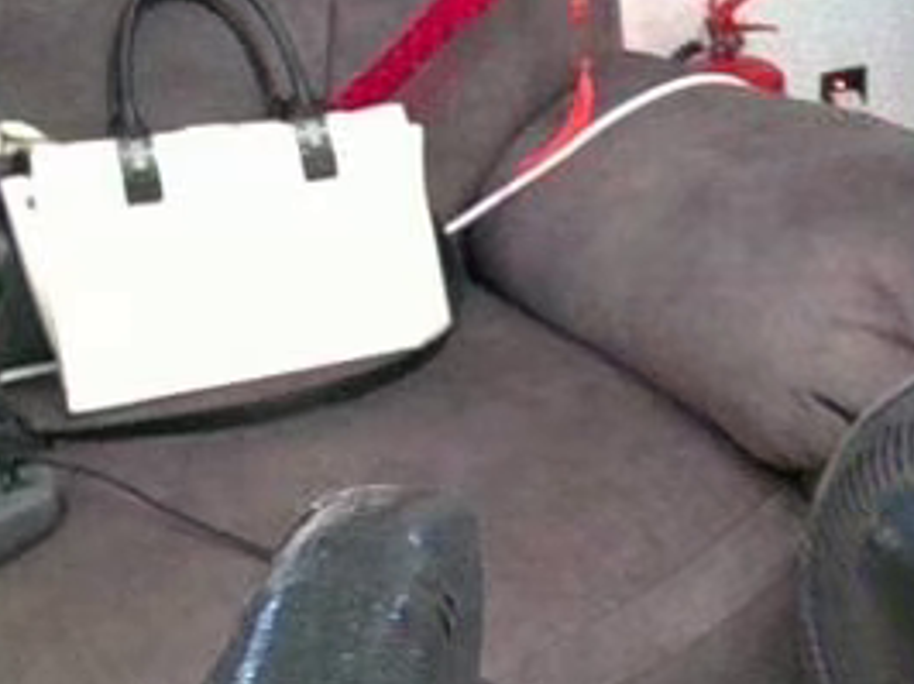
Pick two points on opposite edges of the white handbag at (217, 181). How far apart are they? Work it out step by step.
Real size ≈ 28.7 cm
Edges: (8, 216), (422, 147)
Size in the image = √((422 - 8)² + (216 - 147)²) = 420 px
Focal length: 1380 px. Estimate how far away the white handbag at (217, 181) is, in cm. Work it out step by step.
Depth = focal length × real size / size in the image = 1380 × 28.7 / 420 = 94.3 cm
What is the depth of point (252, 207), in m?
0.961
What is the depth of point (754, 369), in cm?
84.1
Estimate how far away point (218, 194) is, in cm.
95.4
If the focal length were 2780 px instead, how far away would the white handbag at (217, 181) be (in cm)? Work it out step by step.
Depth = focal length × real size / size in the image = 2780 × 28.7 / 420 = 190.0 cm
